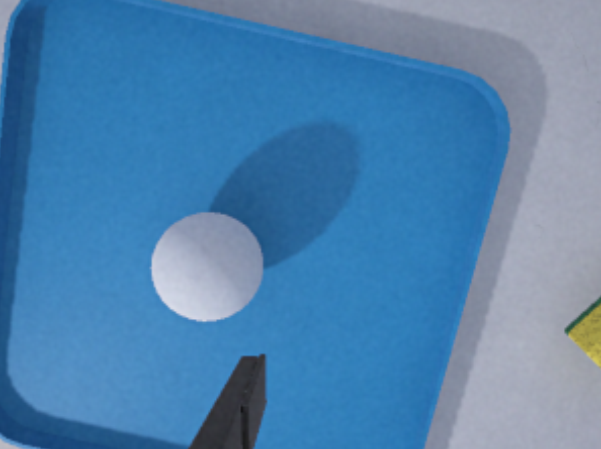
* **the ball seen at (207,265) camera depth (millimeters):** 282
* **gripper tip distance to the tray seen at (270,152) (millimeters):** 237
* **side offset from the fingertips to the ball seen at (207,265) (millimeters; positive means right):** -107
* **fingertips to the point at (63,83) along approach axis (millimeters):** 222
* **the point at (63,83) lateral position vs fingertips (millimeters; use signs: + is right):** -214
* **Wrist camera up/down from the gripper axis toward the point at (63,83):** up
